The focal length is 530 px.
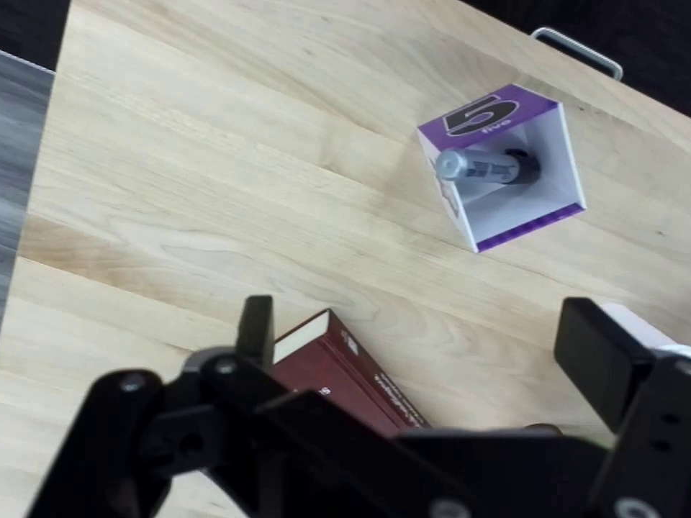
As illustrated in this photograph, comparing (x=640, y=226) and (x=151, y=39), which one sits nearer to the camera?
(x=151, y=39)

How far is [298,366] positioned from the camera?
1.514 ft

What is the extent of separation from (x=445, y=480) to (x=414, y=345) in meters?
0.442

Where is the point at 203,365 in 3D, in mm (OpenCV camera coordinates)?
(-31, 23, 112)

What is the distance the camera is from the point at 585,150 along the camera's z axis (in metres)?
0.441

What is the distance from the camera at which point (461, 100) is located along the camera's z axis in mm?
413

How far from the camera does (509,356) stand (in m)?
0.528

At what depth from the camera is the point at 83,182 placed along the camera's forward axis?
411 millimetres

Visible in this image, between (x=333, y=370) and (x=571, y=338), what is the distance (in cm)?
32.6

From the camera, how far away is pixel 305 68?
15.38 inches

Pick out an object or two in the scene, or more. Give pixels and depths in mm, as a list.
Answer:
- marker [489,167]: 352 mm
- counter [178,180]: 418 mm
- white-and-purple box [527,108]: 353 mm

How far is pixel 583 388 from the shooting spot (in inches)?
5.87

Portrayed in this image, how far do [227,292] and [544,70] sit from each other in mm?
314

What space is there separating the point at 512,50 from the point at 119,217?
1.098 ft

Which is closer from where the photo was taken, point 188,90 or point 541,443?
point 541,443

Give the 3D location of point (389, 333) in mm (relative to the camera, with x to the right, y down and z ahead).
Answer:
(41, 71, 503)

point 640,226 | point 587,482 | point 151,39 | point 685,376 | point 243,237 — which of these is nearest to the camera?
point 587,482

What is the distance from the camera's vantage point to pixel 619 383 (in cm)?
13.3
